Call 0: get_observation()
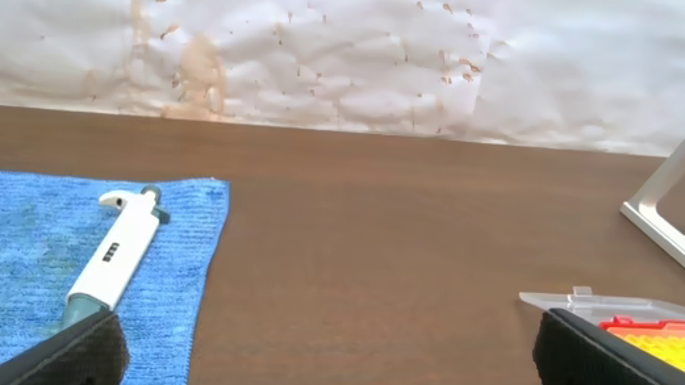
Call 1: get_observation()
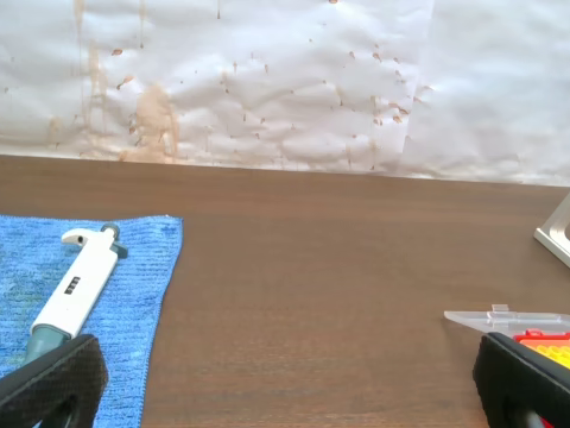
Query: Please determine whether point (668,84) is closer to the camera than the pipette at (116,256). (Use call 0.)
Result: Nope
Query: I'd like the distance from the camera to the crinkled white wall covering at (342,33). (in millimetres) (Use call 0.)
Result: 561
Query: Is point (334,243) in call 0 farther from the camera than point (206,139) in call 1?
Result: Nope
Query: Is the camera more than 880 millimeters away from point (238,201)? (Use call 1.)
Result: Nope
